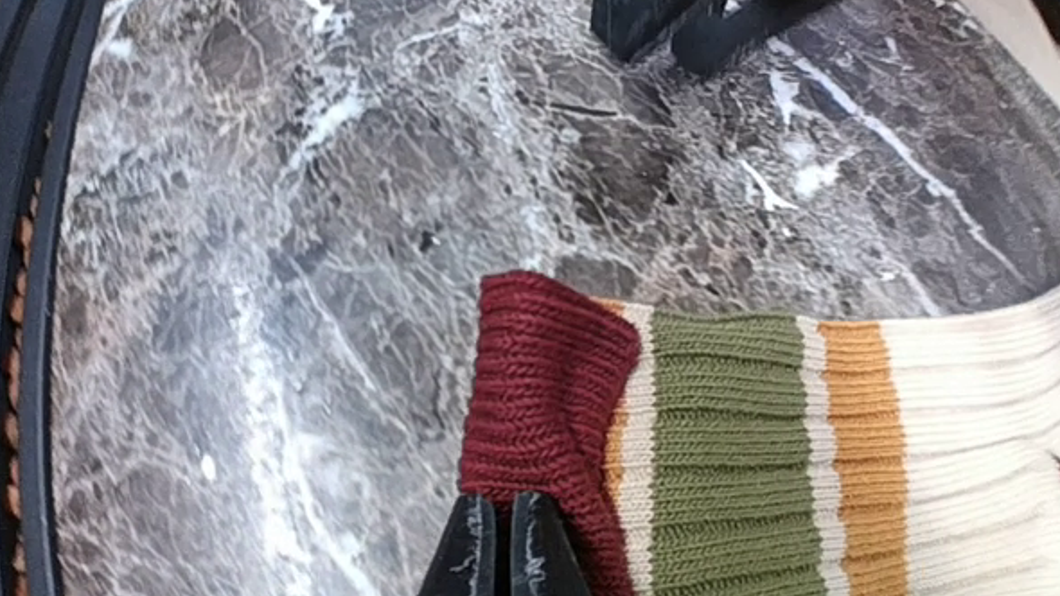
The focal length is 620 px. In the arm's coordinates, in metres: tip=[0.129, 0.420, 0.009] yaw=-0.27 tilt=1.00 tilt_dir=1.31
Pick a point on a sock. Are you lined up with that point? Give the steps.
Sock: at (557, 358)
Where the gripper would land if lowered vertically: (504, 519)
Gap right in the image ≈ 0.009 m
Gap up in the image ≈ 0.027 m
Image right, in the arm's axes = (cos(yaw), sin(yaw)) = (cos(-0.27), sin(-0.27)) = (0.964, -0.267)
Image up, in the arm's axes = (-sin(yaw), cos(yaw)) = (0.267, 0.964)
Move = gap right × image right + gap up × image up = 0.009 × (0.964, -0.267) + 0.027 × (0.267, 0.964) = (0.016, 0.024) m
Target = tip + move = (0.129, 0.420) + (0.016, 0.024) = (0.145, 0.444) m
Length of the move = √(0.016² + 0.024²) = 0.029 m
Lined up (within 0.02 m)? 0.029 ≥ 0.02, so no
